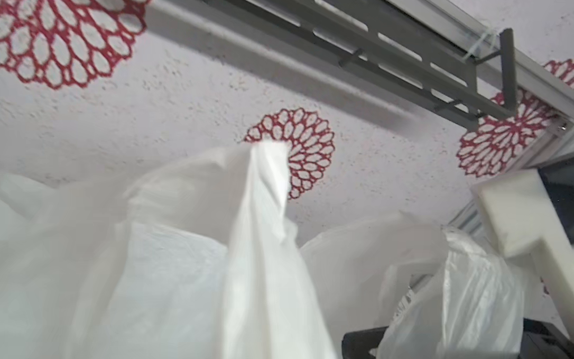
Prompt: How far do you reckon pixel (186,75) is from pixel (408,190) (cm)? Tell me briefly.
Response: Around 46.9 centimetres.

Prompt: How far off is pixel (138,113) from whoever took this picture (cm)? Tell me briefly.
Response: The depth is 44.3 centimetres.

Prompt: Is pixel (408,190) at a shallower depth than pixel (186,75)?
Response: no

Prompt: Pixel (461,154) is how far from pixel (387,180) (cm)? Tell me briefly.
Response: About 13.7 centimetres, straight-line.

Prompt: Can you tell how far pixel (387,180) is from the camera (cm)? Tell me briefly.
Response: Approximately 68.8 centimetres.

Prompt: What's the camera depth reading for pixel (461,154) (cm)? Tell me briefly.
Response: About 71.3 centimetres from the camera.

